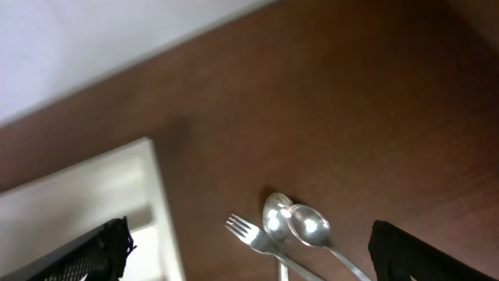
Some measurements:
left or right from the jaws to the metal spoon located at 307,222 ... right
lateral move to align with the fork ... right by 0.8cm
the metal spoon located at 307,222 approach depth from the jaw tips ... 19.1cm
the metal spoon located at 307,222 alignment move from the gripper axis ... right by 8.0cm / down by 17.1cm
